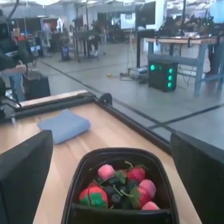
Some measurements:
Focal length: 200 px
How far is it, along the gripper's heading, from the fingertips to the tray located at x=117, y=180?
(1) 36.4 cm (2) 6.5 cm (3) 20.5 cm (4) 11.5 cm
3
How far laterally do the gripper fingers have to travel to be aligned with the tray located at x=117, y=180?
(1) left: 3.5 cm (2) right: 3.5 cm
2
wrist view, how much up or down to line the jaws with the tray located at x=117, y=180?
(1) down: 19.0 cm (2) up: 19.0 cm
1
